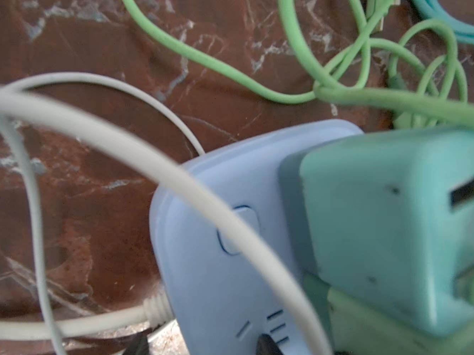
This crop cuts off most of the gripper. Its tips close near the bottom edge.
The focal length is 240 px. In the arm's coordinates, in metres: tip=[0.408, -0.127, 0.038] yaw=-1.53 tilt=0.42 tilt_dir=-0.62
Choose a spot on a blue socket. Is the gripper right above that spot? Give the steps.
Blue socket: pixel (206, 288)
Where the gripper would land: (200, 350)
Gap right in the picture: about 0.000 m
Gap up in the picture: about 0.026 m
Picture right, in the arm's axes = (cos(yaw), sin(yaw)) = (cos(-1.53), sin(-1.53)) = (0.041, -0.999)
Picture up, in the arm's axes = (-sin(yaw), cos(yaw)) = (0.999, 0.041)
Move = gap right * picture right + gap up * picture up = 0.000 * (0.041, -0.999) + 0.026 * (0.999, 0.041) = (0.026, 0.001) m
Goal = tip + move = (0.408, -0.127) + (0.026, 0.001) = (0.434, -0.126) m
Distance to move = sqrt(0.026^2 + 0.001^2) = 0.026 m
Lined up (within 0.02 m)? 0.026 >= 0.02, so no
